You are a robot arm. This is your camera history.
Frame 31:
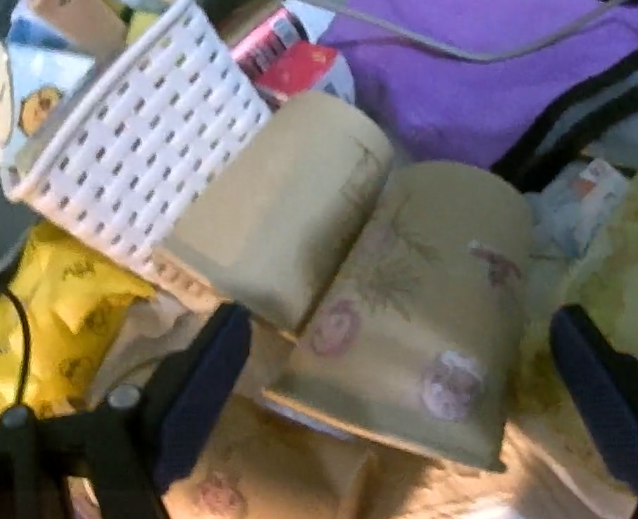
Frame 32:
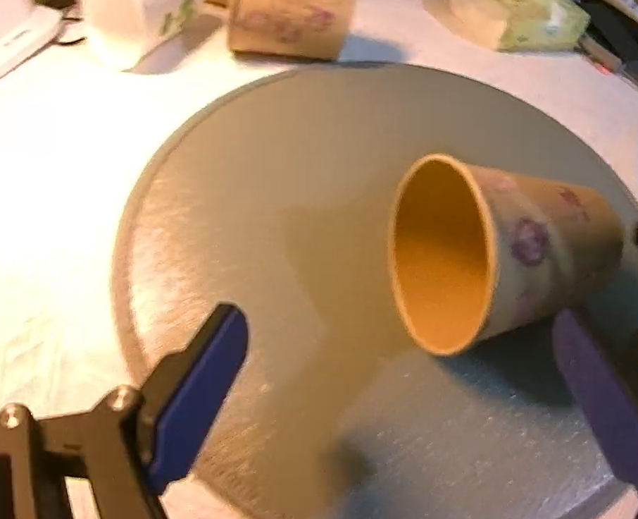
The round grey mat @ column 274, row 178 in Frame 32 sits 22.3 cm from the camera.
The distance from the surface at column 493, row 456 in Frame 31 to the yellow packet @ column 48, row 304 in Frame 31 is 18.7 cm.
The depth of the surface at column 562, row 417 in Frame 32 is 15.5 cm.
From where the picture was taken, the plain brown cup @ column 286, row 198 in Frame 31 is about 14.1 cm away.
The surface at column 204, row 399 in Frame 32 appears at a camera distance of 9.5 cm.
